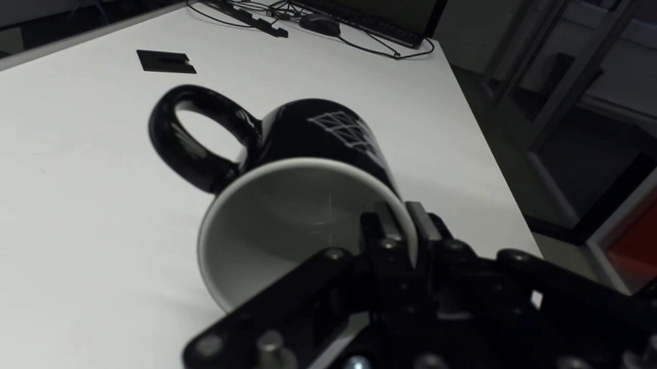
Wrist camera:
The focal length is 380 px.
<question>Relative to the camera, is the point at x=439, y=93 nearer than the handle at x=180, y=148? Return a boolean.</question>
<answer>False</answer>
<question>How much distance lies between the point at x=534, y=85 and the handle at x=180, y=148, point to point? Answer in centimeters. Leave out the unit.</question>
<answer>392.3</answer>
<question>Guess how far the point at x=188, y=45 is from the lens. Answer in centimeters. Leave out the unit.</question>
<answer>70.5</answer>
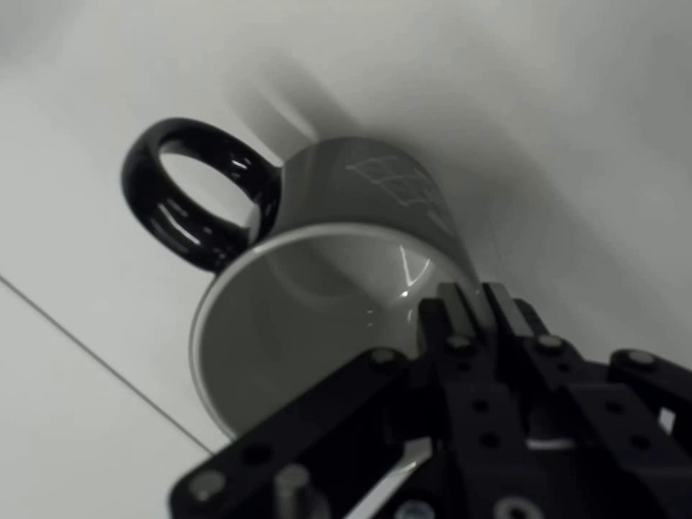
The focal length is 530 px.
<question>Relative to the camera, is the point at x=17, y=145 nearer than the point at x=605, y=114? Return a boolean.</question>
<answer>False</answer>
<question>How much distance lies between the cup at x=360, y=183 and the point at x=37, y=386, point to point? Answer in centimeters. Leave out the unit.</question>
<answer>25.5</answer>
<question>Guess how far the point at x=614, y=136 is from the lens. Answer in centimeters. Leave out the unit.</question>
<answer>21.7</answer>
